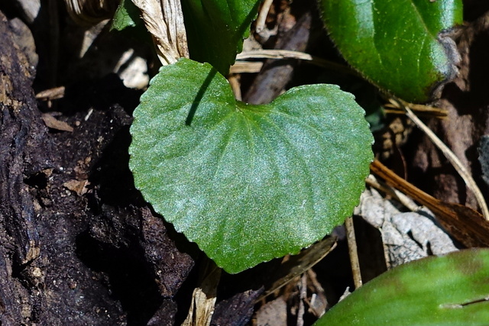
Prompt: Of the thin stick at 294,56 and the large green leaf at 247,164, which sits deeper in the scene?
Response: The thin stick

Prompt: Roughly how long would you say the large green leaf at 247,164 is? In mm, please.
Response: 43 mm

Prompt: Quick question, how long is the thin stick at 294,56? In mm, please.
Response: 27 mm

